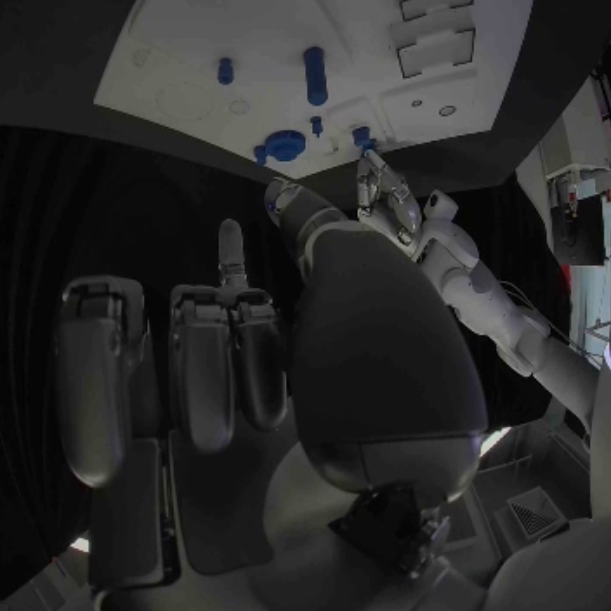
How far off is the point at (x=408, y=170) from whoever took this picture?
I'd estimate 48.7cm.
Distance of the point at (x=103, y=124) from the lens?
The camera is 17.9cm from the point at (x=103, y=124).
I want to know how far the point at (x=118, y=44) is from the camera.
About 9.7cm.
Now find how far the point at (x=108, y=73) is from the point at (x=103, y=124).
That's roughly 9.2cm.
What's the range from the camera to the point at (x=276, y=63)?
Looks like 15.0cm.
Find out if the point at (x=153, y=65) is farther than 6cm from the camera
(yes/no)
Yes
